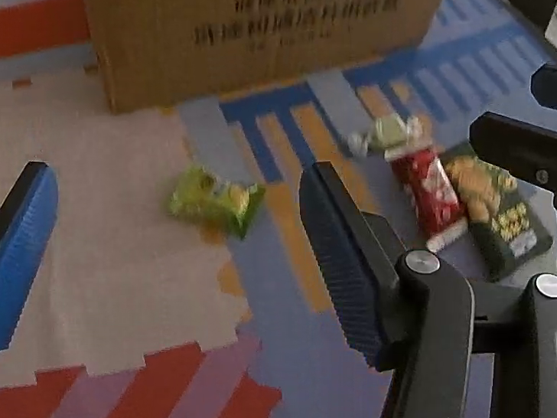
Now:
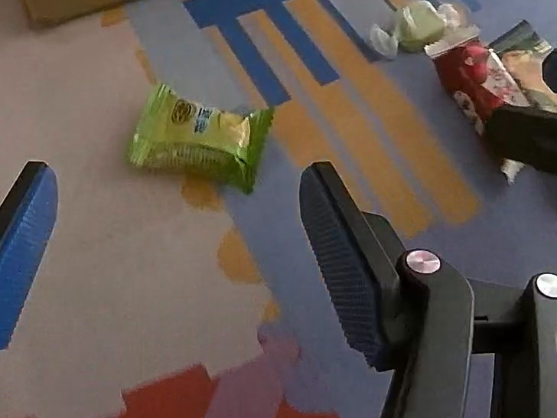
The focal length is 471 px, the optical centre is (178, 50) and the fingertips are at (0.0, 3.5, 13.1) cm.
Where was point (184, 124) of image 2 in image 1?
[208, 190]
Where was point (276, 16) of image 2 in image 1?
[283, 119]
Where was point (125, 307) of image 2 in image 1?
[154, 301]
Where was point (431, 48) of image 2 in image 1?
[390, 153]
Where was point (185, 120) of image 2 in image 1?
[209, 187]
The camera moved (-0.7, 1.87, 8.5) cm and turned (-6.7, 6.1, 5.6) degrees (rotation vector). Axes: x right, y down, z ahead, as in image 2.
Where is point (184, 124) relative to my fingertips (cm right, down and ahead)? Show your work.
Match in image 1: (208, 190)
Lens distortion: too large to triangulate
Estimated depth ≈ 15.3 cm
Right of the camera = (x - centre x) · depth / focal length = (184 - 178) · 15.3 / 471 = 0.2 cm
Down from the camera = (y - centre y) · depth / focal length = (124 - 50) · 15.3 / 471 = 2.4 cm
From the fingertips = (right, down, depth) - fingertips = (0.2, 2.4, 15.3) - (0.0, 3.5, 13.1) = (0.2, -1.1, 2.2) cm
Between the fingers? no
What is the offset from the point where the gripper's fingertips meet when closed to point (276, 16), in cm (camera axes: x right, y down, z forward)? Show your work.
Match in image 1: (283, 119)
Lens distortion: small
Without the rotation = (283, 119) rotated by (6.7, -6.1, -5.6) degrees = (234, 55)
Shift in x = 234 - 276 = -42 px
Pixels from centre = 234 - 178 = 56 px
Depth = (focal length · move right - pixels from centre · move ahead) / shift = (471 · (-0.7) - 56 · 8.5) / (-42) = (-329.7 - 476) / (-42) = -805.7 / (-42) = 19.2 cm
Right of the camera = (x - centre x) · depth / focal length = (276 - 178) · 19.2 / 471 = 4.0 cm
Down from the camera = (y - centre y) · depth / focal length = (16 - 50) · 19.2 / 471 = -1.4 cm
From the fingertips = (right, down, depth) - fingertips = (4.0, -1.4, 19.2) - (0.0, 3.5, 13.1) = (4.0, -4.9, 6.1) cm
Between the fingers? no
